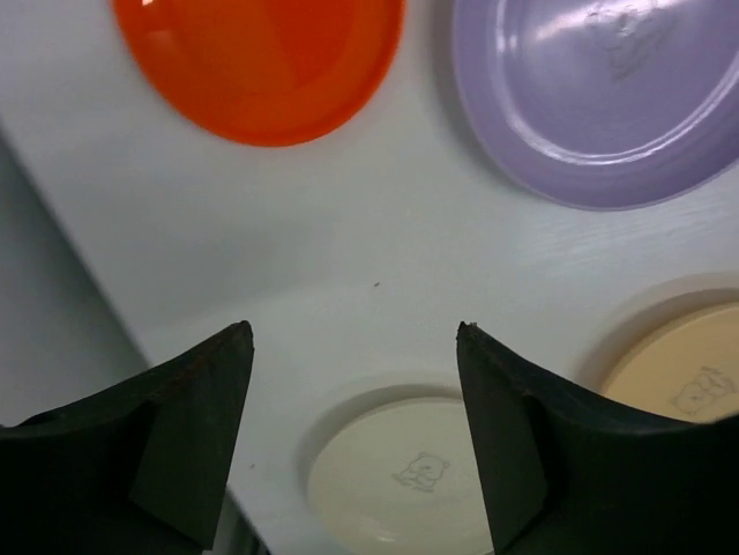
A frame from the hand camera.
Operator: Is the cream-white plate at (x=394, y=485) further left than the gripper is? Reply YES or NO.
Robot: NO.
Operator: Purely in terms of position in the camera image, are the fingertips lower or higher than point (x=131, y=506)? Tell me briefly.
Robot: The fingertips are higher in the camera image.
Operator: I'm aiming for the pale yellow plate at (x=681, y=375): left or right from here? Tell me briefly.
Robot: Hmm, right.
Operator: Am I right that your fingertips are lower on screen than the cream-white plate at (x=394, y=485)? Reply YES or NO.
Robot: NO.
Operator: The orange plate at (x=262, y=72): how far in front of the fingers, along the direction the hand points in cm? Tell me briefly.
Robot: I'd say 17.1 centimetres.
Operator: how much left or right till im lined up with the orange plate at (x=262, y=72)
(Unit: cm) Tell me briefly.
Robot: That's 5.5 centimetres to the left.
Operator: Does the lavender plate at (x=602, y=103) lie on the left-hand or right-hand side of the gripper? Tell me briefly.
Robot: I'd say right.
